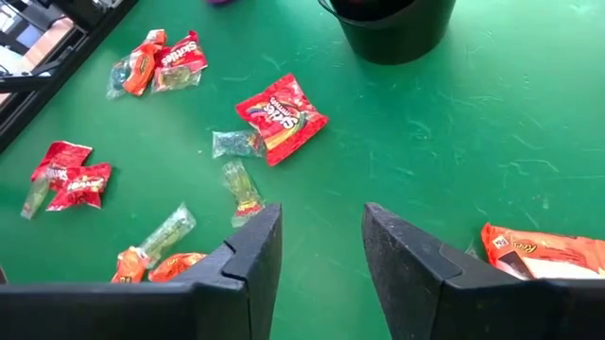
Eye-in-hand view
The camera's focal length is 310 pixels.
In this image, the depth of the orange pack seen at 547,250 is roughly 224 mm.
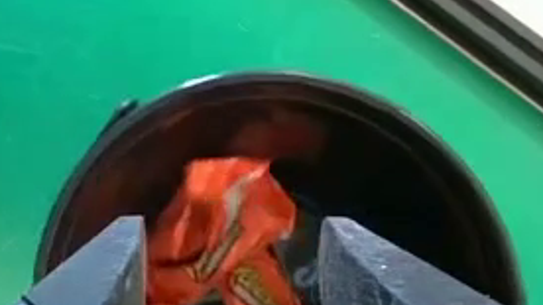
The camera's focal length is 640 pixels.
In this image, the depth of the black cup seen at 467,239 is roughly 217 mm.
